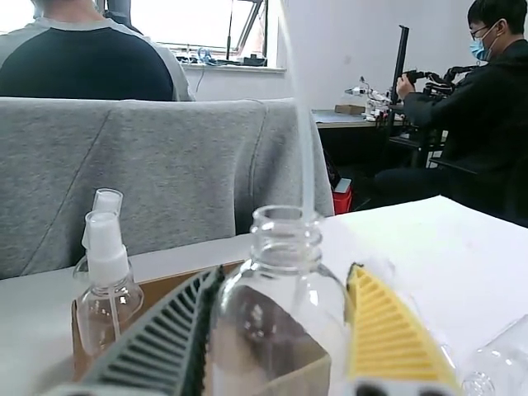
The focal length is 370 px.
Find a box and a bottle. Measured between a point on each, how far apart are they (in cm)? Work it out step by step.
Box: at (303, 375), depth ≈ 9.8 cm
Bottle: at (281, 318), depth ≈ 10.0 cm
Offset across the image ≈ 1.5 cm
Depth offset = 10.0 - 9.8 = 0.2 cm
Total distance = √(offset across the image² + depth offset²) = √(1.5² + 0.2²) = 1.5 cm
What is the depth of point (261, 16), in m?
2.570
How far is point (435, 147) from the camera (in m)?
1.999
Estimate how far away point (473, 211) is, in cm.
69.2
